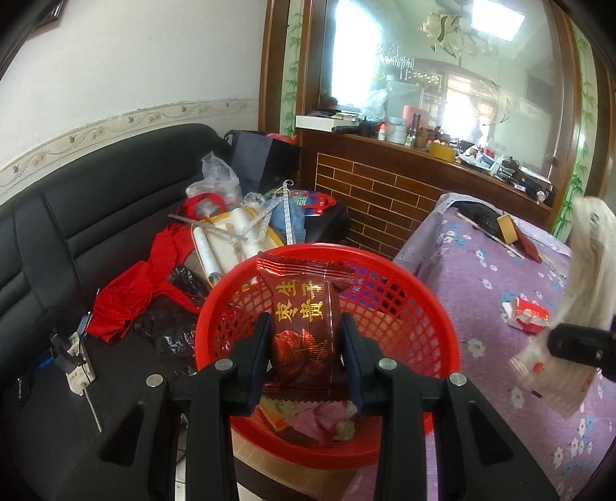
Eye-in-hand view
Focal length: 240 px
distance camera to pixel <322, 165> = 1.048 m
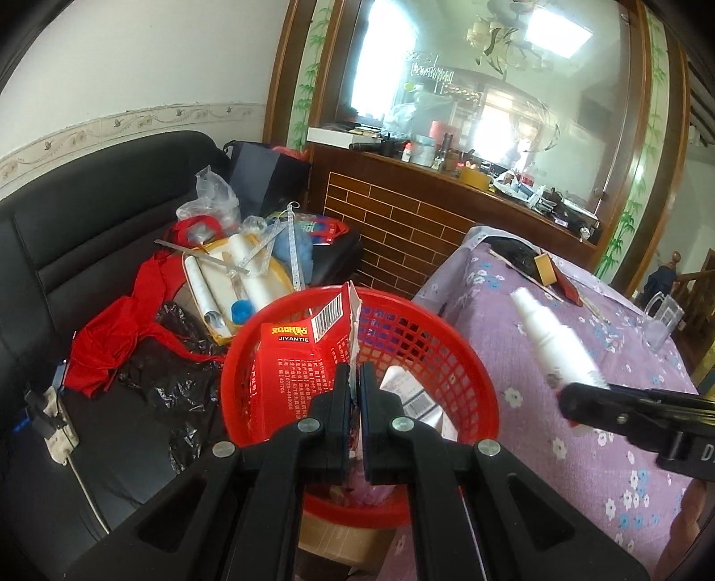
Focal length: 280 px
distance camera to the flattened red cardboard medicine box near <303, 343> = 0.141 m
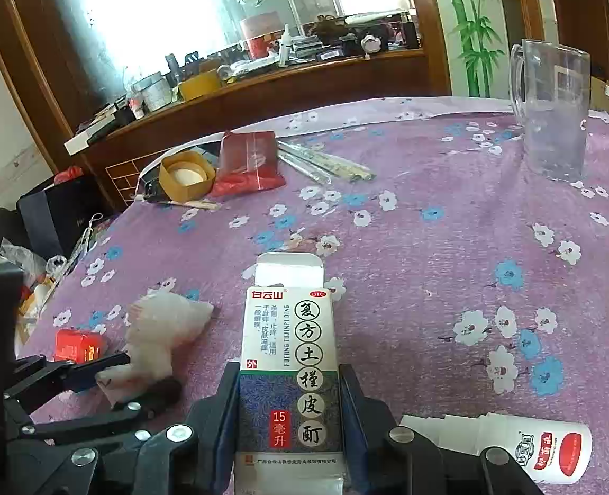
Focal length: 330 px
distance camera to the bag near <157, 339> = 0.191 m
